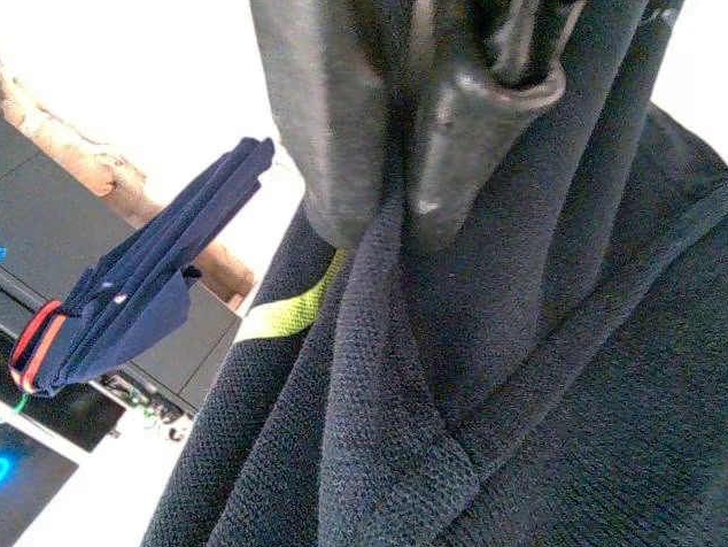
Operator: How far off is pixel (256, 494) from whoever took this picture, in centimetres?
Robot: 7.5
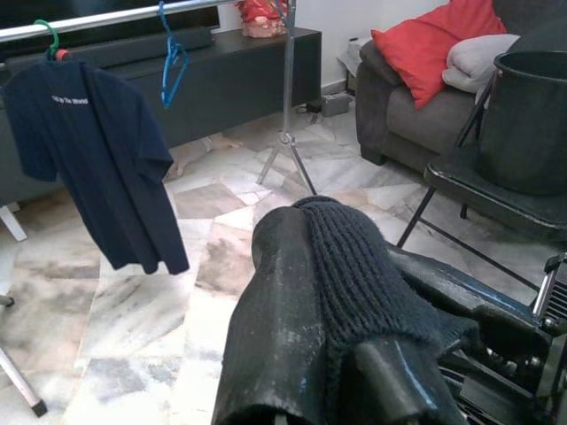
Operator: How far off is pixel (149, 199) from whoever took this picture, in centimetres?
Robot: 89.3
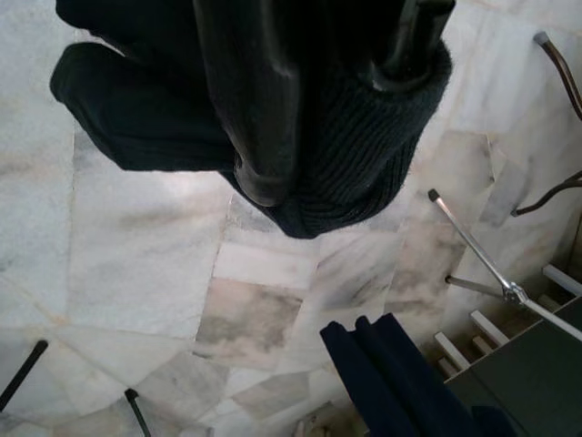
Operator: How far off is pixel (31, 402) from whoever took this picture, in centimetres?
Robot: 91.1
